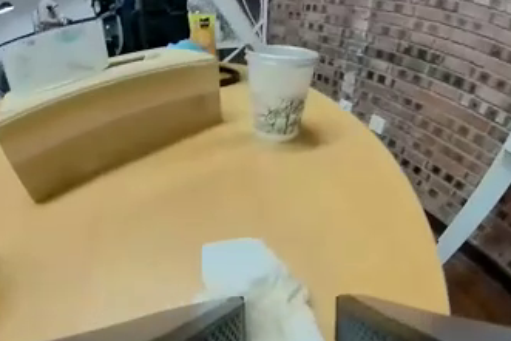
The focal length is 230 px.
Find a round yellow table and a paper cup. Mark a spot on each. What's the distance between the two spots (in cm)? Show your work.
Round yellow table: pixel (170, 218), depth ≈ 17.1 cm
Paper cup: pixel (280, 91), depth ≈ 22.6 cm
Gap across the image ≈ 14.6 cm
Depth gap = 22.6 - 17.1 = 5.5 cm
Straight-line distance = √(gap across the image² + depth gap²) = √(14.6² + 5.5²) = 15.6 cm
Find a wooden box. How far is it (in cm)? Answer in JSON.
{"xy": [108, 122], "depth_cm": 19.2}
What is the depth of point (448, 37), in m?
0.795
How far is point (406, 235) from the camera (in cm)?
17.3
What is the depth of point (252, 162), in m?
0.236
